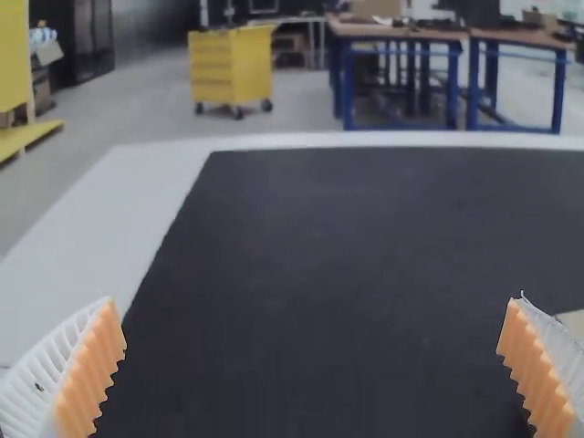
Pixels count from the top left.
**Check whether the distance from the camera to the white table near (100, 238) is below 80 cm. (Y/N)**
Y

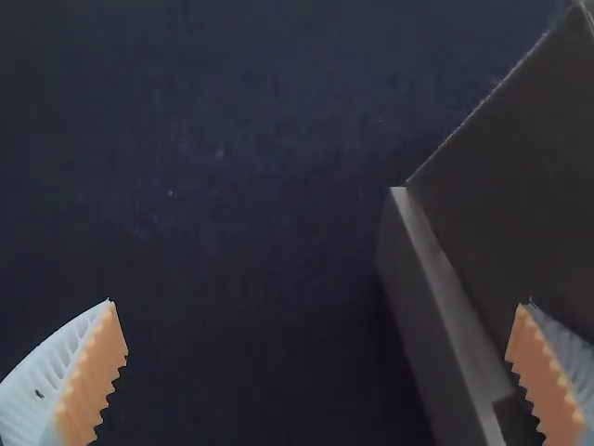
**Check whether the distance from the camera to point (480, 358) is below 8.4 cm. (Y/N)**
N

